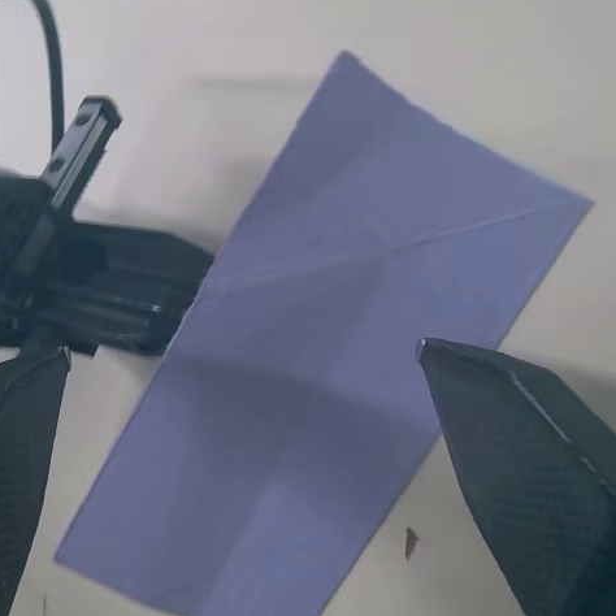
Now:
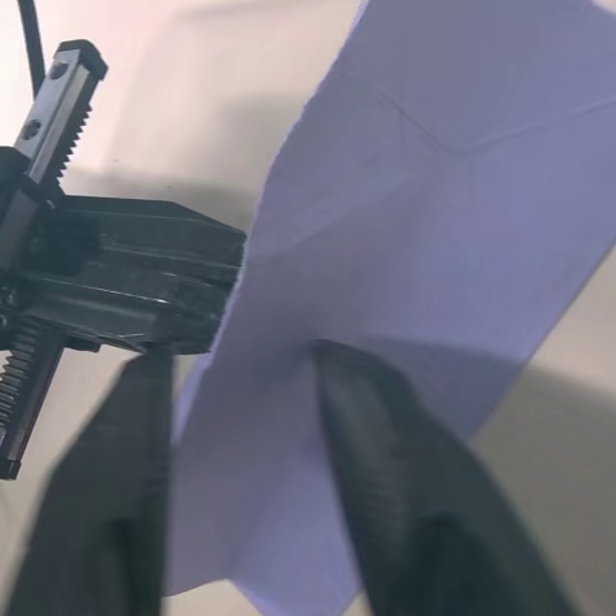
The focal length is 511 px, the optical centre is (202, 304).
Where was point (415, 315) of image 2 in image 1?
[379, 384]
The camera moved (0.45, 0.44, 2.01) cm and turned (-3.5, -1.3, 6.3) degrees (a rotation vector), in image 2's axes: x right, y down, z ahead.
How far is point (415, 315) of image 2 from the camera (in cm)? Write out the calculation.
Match in image 1: (379, 384)
Lens distortion: small
Without the rotation = (379, 384) rotated by (3.5, 1.3, -6.3) degrees = (397, 332)
Disparity in x = 397 − 415 = -18 px
Pixels from centre = 397 − 202 = 195 px
Depth = (focal length × move right − pixels from centre × move ahead) ÷ disparity = (511 × 0.45 − 195 × 2.01) ÷ (-18) = (229.95 − 391.95) ÷ (-18) = -162 ÷ (-18) = 9.0 cm
